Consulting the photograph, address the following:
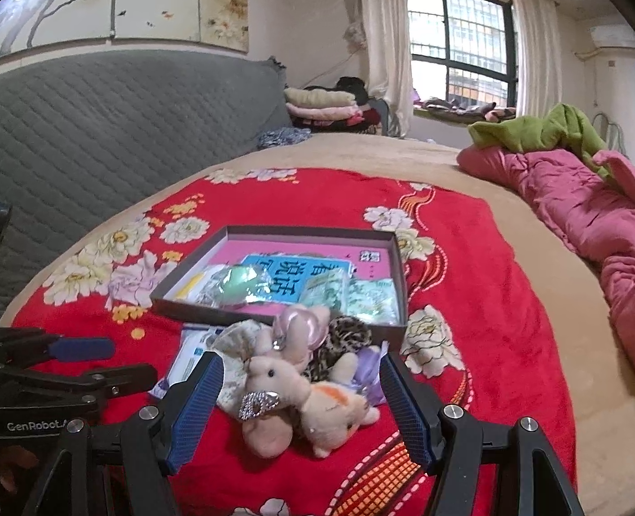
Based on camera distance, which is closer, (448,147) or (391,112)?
(448,147)

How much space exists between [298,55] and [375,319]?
9.797 ft

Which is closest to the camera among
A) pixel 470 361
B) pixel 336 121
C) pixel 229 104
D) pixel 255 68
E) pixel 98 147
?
pixel 470 361

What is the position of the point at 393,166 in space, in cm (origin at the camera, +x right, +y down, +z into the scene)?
(28.1, -34.3, 96.7)

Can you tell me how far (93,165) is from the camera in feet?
1.811

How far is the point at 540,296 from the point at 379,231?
0.300 m

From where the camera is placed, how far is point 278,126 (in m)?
1.645

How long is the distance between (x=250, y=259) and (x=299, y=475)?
328 millimetres

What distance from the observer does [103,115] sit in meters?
0.551

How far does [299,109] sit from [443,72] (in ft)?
7.665

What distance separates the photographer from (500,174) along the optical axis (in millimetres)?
849

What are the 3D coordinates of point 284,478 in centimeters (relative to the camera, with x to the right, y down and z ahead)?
(-2.3, 16.4, 15.8)

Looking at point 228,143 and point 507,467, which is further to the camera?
point 228,143

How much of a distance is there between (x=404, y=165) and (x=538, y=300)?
787mm

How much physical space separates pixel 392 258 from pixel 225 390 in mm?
297

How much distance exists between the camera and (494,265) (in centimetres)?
39.6

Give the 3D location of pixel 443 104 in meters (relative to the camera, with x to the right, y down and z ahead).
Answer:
(1.366, -1.690, 2.456)

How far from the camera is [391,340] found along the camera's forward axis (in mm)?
254

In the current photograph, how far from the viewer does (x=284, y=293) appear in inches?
13.63

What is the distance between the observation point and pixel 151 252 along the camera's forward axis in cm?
44.1

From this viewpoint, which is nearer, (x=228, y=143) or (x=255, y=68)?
(x=228, y=143)

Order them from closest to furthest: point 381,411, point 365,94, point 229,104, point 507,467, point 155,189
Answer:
point 507,467 → point 381,411 → point 155,189 → point 229,104 → point 365,94

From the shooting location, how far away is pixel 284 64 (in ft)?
6.821
